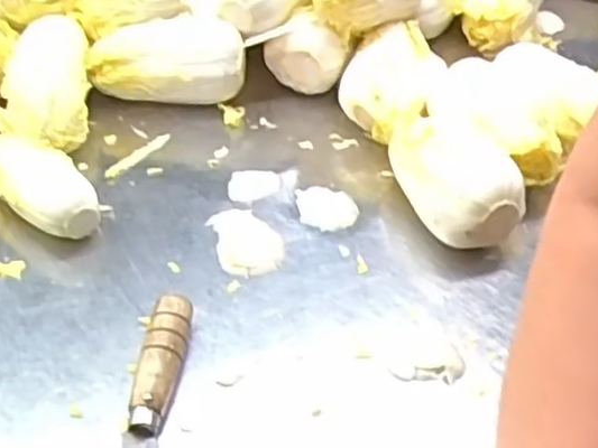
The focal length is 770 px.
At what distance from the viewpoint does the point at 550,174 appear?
0.606 metres

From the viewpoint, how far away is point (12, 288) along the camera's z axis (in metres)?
0.529

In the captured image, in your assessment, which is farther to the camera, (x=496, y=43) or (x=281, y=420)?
(x=496, y=43)

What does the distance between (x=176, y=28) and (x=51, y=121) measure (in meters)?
0.144

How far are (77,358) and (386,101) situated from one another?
31.9 cm

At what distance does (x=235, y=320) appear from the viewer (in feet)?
1.709

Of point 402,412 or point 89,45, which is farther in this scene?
point 89,45

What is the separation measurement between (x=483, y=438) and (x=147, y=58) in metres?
0.402

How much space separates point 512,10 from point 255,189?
1.074 feet

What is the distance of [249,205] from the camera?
0.605 metres

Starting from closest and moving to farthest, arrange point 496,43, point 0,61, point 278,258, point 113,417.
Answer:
point 113,417 < point 278,258 < point 0,61 < point 496,43

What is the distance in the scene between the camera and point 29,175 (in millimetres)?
546

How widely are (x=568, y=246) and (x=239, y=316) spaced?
261 millimetres

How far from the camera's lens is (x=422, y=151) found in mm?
584

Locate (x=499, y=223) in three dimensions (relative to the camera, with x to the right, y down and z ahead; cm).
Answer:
(14.4, 0.0, 55.6)

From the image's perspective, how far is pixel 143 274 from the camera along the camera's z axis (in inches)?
21.41

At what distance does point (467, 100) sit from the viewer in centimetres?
62.8

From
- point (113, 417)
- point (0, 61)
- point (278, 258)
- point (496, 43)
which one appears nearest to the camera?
point (113, 417)

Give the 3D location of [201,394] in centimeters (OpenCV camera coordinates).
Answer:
(-6.1, 10.7, 47.7)

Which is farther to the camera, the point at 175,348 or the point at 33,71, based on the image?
the point at 33,71

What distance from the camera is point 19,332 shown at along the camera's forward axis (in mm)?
504

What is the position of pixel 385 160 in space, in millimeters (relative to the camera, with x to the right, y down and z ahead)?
(74, -54, 660)

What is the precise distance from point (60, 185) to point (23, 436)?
183mm
